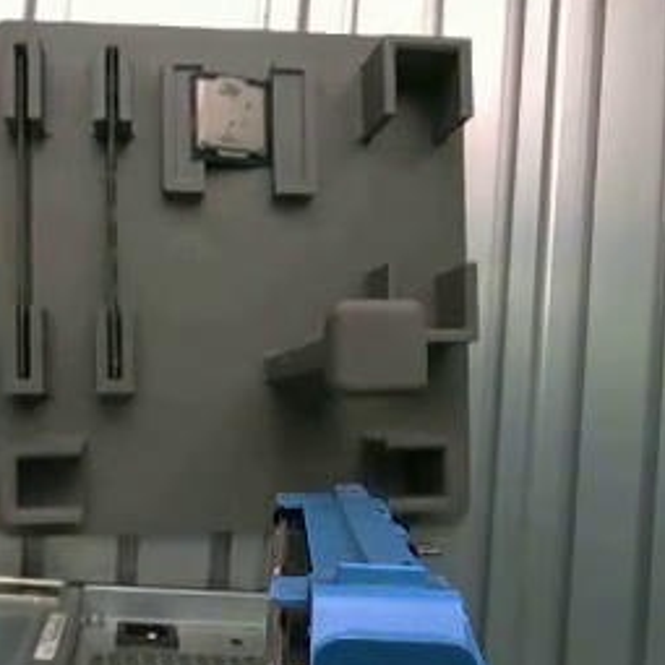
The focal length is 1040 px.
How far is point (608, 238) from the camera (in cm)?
48.8
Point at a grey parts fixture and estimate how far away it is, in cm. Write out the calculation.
Pixel: (230, 262)
Edge pixels: (230, 540), (236, 29)
Span in pixels = √((236 - 230)² + (540 - 29)²) = 511 px
Real span ≈ 22.2 cm
Depth = focal length · real span / span in pixels = 1040 · 22.2 / 511 = 45.2 cm
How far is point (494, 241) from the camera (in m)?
0.480
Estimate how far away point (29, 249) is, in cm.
42.9
